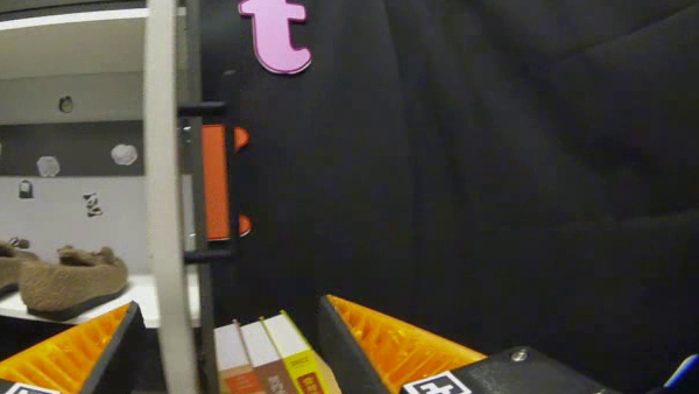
Pixel x=259, y=95 — depth? 862 mm.
Estimate the distance from the camera to pixel x=132, y=283. 547 mm.
When you look at this picture and think about how far things are from the camera, which would you say is nearer, pixel x=404, y=136 or pixel x=242, y=208? Pixel x=242, y=208.
What's the depth of pixel x=440, y=205 in this frame? 962 mm.
